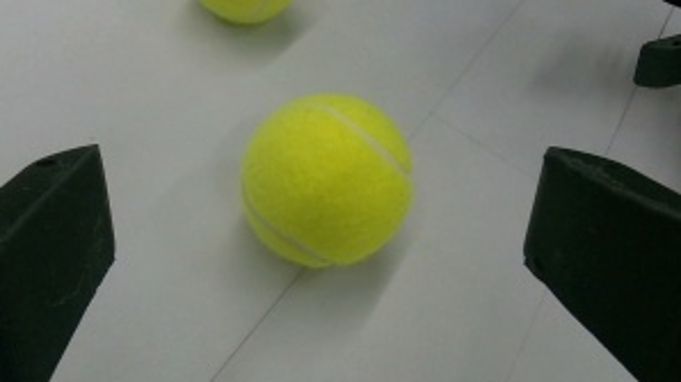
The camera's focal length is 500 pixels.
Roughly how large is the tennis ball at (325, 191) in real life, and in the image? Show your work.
Real span ~ 6.3 cm
Endpoints: (325, 94), (325, 266)
Apparent span = 266 - 94 = 172 px
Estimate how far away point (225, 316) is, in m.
0.192
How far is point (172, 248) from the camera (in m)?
0.204
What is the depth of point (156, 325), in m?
0.186
